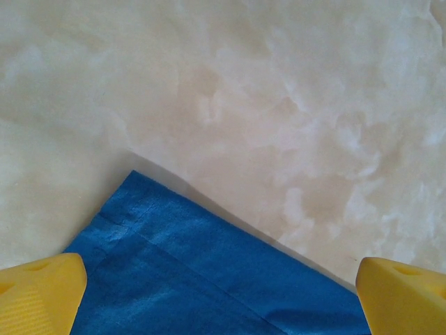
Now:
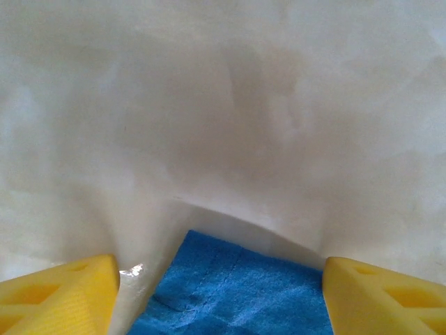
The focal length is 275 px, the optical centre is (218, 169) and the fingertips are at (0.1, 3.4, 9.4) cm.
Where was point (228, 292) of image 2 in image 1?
[152, 216]
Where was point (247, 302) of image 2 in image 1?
[164, 225]
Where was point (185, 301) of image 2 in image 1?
[122, 217]
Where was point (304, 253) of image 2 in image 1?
[206, 200]
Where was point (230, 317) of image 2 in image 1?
[150, 235]
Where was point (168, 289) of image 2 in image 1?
[112, 206]
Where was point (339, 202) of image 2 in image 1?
[230, 170]
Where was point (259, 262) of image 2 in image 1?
[176, 197]
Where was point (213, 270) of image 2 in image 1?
[147, 196]
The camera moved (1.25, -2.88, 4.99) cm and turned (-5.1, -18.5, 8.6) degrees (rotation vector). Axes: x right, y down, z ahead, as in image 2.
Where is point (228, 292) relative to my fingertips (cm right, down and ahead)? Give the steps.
Same point in image 1: (152, 216)
Lens distortion: small
Without the rotation = (152, 216) rotated by (5.1, 18.5, -8.6) degrees = (248, 193)
Disparity in y = 193 - 292 = -99 px
Pixels from centre = 193 - 169 = 24 px
Depth = (focal length × move down - pixels from centre × move ahead) / disparity = (275 × (-2.88) - 24 × 4.99) / (-99) = (-792 - 119.76) / (-99) = -911.76 / (-99) = 9.2 cm
Right of the camera = (x - centre x) × depth / focal length = (228 - 218) × 9.2 / 275 = 0.3 cm
Down from the camera = (y - centre y) × depth / focal length = (292 - 169) × 9.2 / 275 = 4.1 cm
From the fingertips = (right, down, depth) - fingertips = (0.3, 4.1, 9.2) - (0.1, 3.4, 9.4) = (0.2, 0.7, -0.2) cm
Between the fingers? yes
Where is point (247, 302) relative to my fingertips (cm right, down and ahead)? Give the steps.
Same point in image 1: (164, 225)
Lens distortion: small
Without the rotation = (164, 225) rotated by (5.1, 18.5, -8.6) degrees = (261, 200)
Disparity in y = 200 - 302 = -102 px
Pixels from centre = 200 - 169 = 31 px
Depth = (focal length × move down - pixels from centre × move ahead) / disparity = (275 × (-2.88) - 31 × 4.99) / (-102) = (-792 - 154.69) / (-102) = -946.69 / (-102) = 9.3 cm
Right of the camera = (x - centre x) × depth / focal length = (247 - 218) × 9.3 / 275 = 1.0 cm
Down from the camera = (y - centre y) × depth / focal length = (302 - 169) × 9.3 / 275 = 4.5 cm
From the fingertips = (right, down, depth) - fingertips = (1.0, 4.5, 9.3) - (0.1, 3.4, 9.4) = (0.9, 1.1, -0.1) cm
Between the fingers? yes
